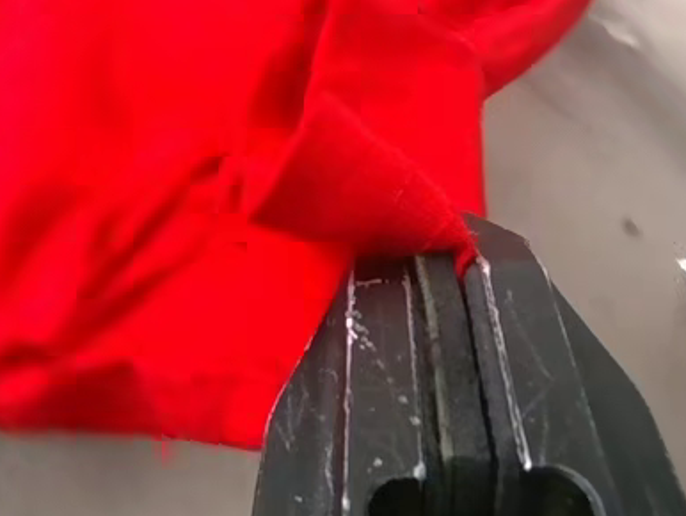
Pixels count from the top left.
**Hey, which is nearer the camera, the surface at (430, 331) or the surface at (679, 47)?
A) the surface at (430, 331)
B) the surface at (679, 47)**
A

**Hey, which is nearer the camera, the surface at (48, 187) or the surface at (550, 379)?
A) the surface at (550, 379)
B) the surface at (48, 187)**
A

